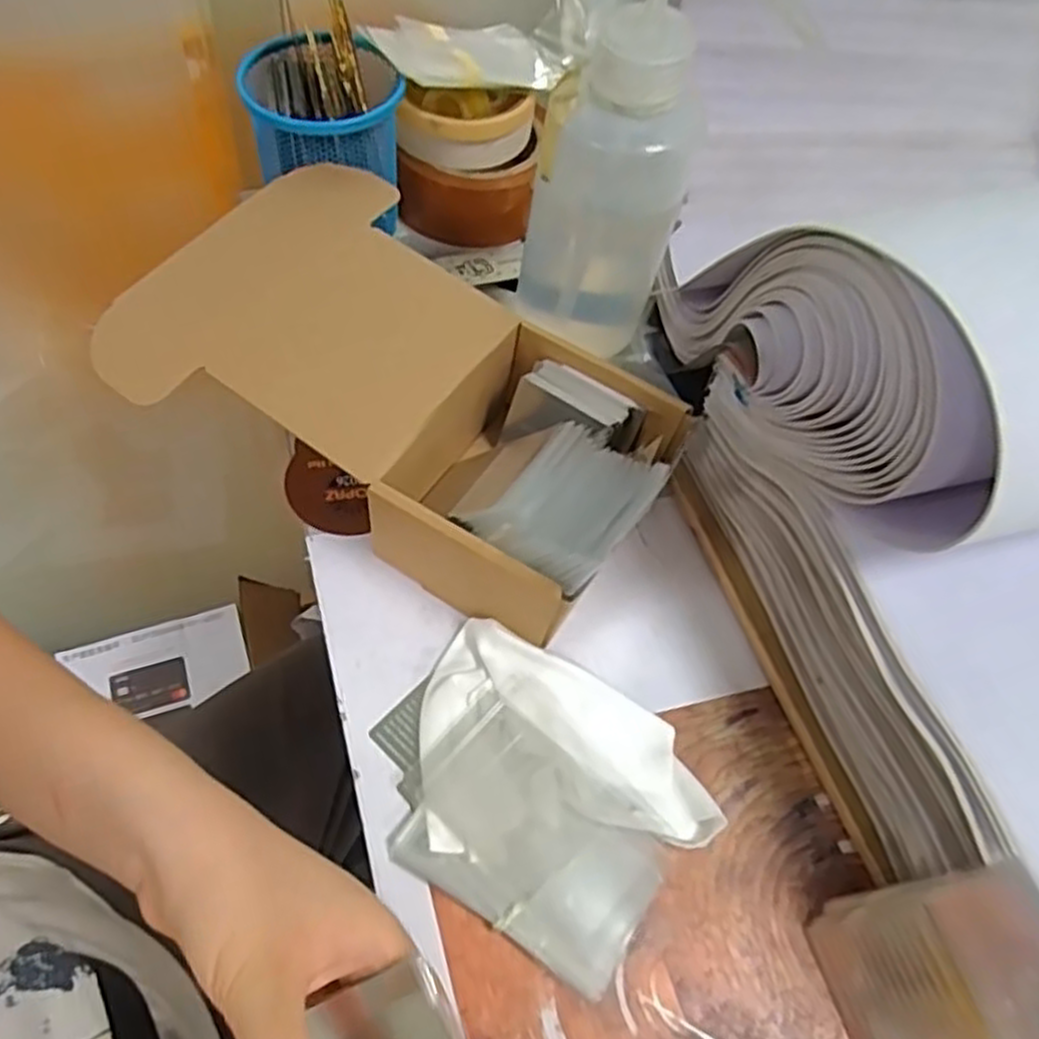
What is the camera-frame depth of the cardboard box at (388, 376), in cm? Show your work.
Edge pixels: (116, 300), (569, 610)
Actual span parallel to the image plane ≈ 26.9 cm
Span in pixels = √((569 − 116)² + (610 − 300)²) = 549 px
Focal length ≈ 780 px
Distance from the camera = focal length × actual span / span in pixels = 780 × 26.9 / 549 = 38.2 cm
